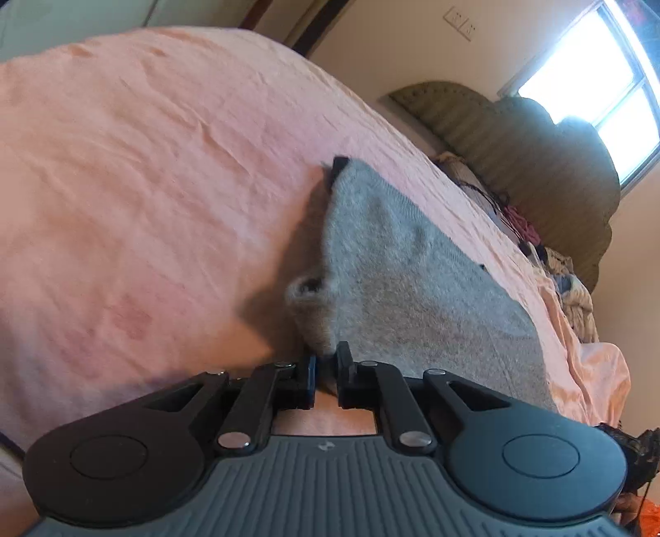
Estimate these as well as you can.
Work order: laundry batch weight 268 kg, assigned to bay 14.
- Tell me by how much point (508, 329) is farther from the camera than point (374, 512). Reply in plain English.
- Approximately 261 mm.
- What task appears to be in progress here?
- A gripper is handling a piece of clothing on a bed, perhaps to fold it.
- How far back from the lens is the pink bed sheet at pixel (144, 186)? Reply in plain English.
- 154 mm, roughly.
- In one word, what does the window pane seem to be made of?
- Glass
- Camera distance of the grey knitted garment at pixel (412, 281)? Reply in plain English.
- It's roughly 230 mm from the lens.
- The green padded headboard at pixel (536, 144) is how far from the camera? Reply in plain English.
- It's 1200 mm away.
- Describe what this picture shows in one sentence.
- A black gripper is at the edge of a grey knitted garment lying on a pink-covered bed, with a scalloped headboard and a bright window behind.
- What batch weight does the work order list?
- 268 kg
